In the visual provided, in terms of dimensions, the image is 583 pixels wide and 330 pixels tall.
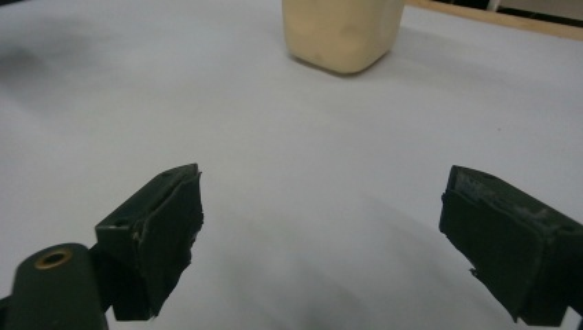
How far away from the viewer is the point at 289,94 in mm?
238

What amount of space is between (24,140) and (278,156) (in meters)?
0.182

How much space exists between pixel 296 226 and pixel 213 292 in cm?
5.0

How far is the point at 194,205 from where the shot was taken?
86mm

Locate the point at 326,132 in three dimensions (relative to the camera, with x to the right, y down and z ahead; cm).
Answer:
(2.4, -2.2, 20.4)

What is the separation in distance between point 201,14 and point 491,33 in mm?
325

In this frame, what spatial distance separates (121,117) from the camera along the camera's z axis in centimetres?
22.4

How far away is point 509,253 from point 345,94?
182 mm

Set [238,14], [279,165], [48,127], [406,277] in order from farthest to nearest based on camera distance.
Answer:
[238,14]
[48,127]
[279,165]
[406,277]

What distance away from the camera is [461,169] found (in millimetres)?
86

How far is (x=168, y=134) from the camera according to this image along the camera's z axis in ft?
0.685

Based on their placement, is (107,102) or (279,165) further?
(107,102)

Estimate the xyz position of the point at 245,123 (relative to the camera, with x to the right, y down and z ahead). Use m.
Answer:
(-0.033, -0.030, 0.214)

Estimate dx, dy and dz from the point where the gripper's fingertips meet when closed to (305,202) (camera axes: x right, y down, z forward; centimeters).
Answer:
(-0.1, 1.4, 5.2)

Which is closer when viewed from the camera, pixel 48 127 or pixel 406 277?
pixel 406 277

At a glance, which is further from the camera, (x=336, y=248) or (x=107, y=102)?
(x=107, y=102)

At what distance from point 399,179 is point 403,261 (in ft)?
0.168

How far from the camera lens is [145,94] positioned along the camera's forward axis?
245 millimetres

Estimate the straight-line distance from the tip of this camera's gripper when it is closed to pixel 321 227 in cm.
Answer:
4.8

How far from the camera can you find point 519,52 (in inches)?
10.70

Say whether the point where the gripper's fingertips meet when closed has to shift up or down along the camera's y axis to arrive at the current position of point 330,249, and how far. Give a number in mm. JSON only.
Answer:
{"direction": "down", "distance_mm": 34}

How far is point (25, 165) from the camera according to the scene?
0.192 meters

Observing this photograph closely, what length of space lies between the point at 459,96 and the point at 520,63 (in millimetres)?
85

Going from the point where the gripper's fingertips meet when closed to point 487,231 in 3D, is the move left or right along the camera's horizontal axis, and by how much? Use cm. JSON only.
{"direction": "right", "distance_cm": 4.1}

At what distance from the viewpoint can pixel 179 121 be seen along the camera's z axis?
8.59 inches

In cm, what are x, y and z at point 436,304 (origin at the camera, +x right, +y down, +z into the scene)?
(6.1, 5.9, 12.5)

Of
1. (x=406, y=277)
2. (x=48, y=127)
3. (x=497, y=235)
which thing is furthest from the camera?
(x=48, y=127)
